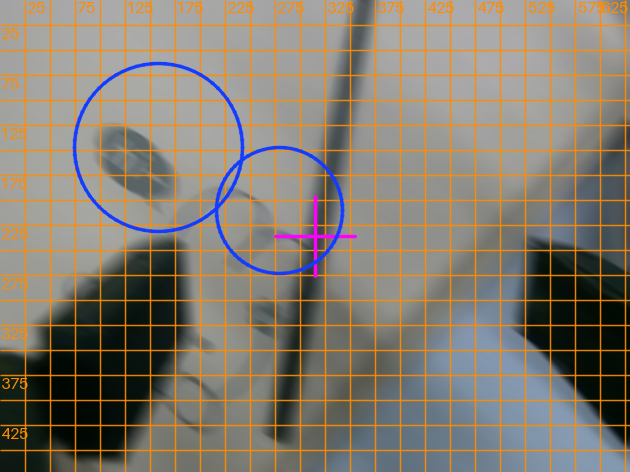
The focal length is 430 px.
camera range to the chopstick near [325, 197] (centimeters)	15
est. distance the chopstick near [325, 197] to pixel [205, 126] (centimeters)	5
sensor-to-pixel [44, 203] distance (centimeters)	15
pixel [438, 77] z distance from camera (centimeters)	16
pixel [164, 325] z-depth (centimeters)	9
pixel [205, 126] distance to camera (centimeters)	16
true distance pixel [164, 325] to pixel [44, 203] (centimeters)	10
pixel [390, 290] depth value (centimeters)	15
